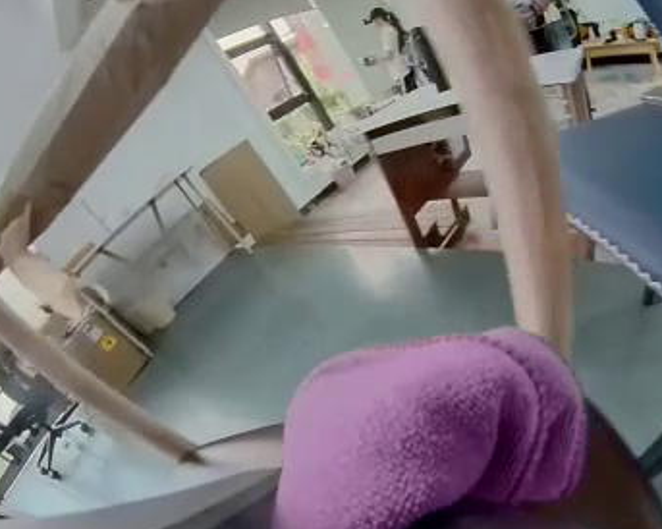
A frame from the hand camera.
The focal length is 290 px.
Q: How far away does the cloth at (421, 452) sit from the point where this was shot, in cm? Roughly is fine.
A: 5 centimeters
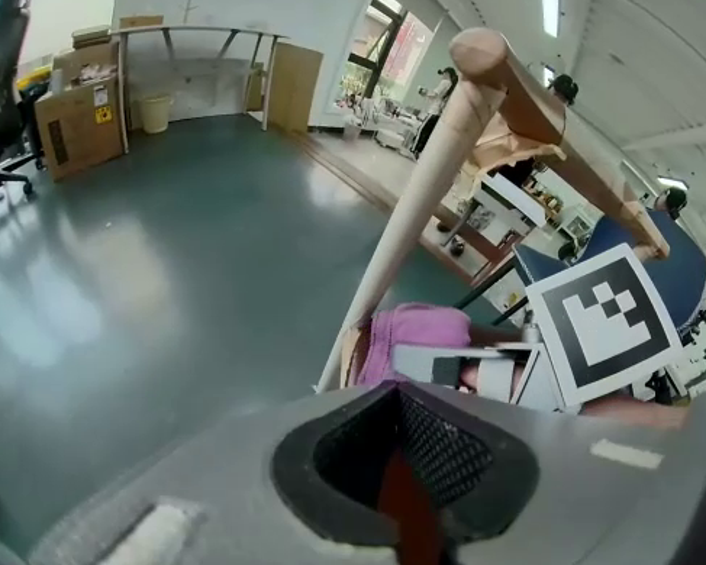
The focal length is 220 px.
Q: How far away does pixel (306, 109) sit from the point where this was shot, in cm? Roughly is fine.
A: 214 centimeters
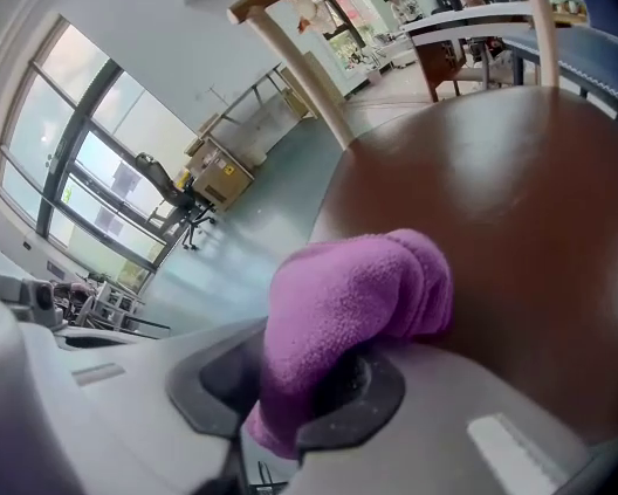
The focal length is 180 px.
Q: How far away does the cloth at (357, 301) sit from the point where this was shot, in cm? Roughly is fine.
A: 6 centimeters
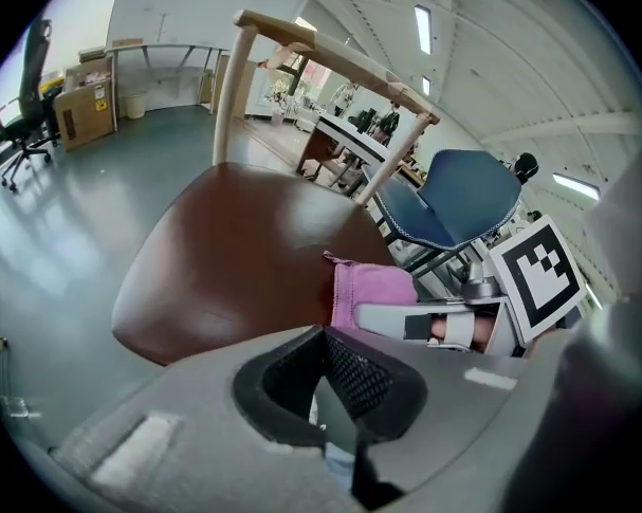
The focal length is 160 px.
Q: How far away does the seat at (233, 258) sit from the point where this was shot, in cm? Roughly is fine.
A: 17 centimeters
